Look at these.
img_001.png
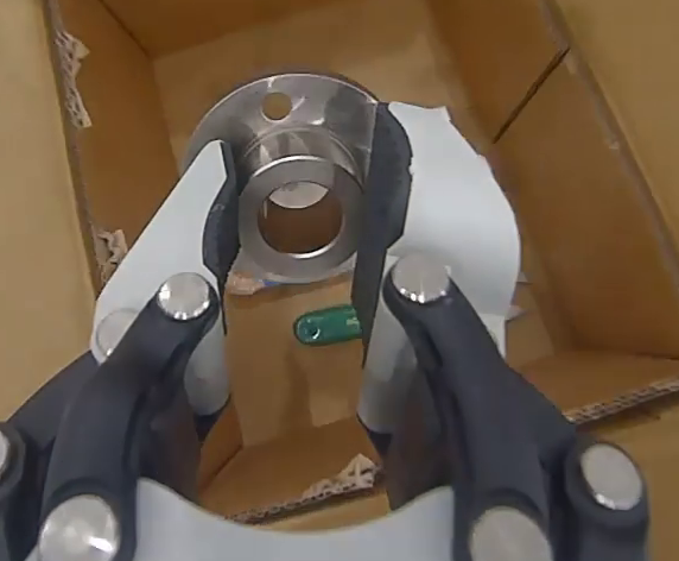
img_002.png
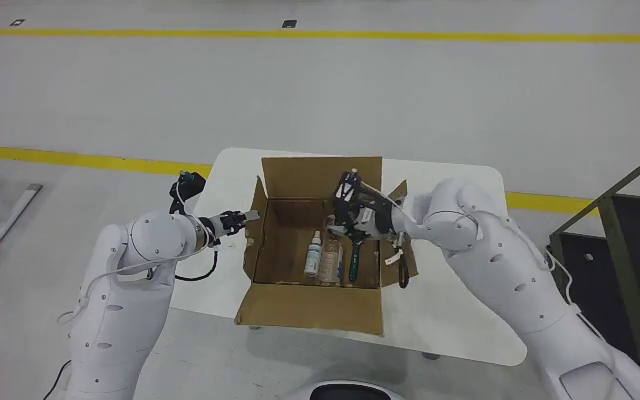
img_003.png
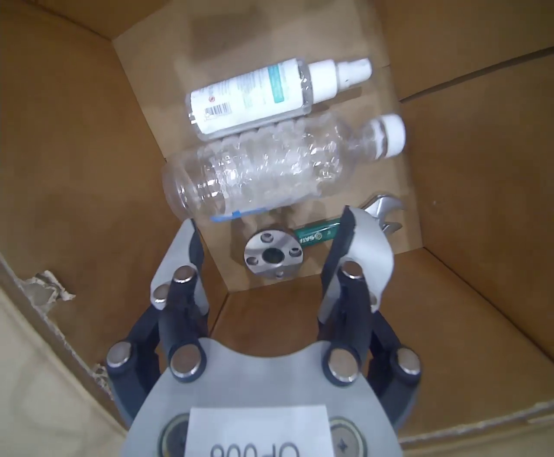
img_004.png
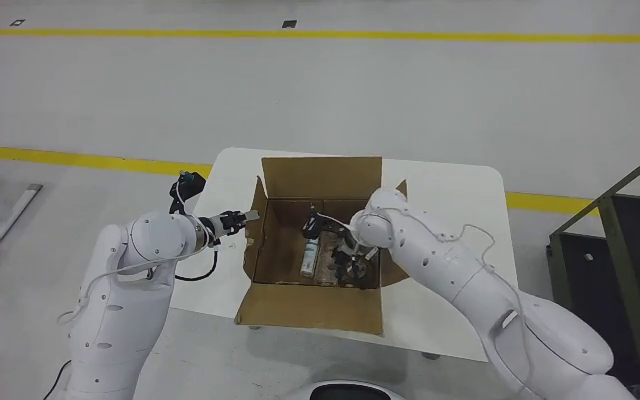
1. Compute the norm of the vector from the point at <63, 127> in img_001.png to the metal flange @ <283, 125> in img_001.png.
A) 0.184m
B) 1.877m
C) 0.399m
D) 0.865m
A) 0.184m
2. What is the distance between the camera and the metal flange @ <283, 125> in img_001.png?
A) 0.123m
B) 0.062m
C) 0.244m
A) 0.123m
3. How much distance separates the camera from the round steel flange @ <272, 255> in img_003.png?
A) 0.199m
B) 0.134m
A) 0.199m
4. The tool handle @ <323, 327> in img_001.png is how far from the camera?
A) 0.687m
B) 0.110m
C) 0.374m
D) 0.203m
C) 0.374m
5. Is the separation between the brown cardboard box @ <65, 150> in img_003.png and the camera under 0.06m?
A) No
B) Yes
A) No
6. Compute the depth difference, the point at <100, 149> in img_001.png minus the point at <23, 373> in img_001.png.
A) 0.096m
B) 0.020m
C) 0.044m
C) 0.044m
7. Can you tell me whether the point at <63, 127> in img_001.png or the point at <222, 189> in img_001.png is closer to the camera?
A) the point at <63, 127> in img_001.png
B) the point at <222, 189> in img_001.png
B) the point at <222, 189> in img_001.png
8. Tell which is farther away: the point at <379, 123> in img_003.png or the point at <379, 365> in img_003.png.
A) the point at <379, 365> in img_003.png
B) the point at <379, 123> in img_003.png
B) the point at <379, 123> in img_003.png
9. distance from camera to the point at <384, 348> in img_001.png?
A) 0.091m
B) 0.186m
A) 0.091m
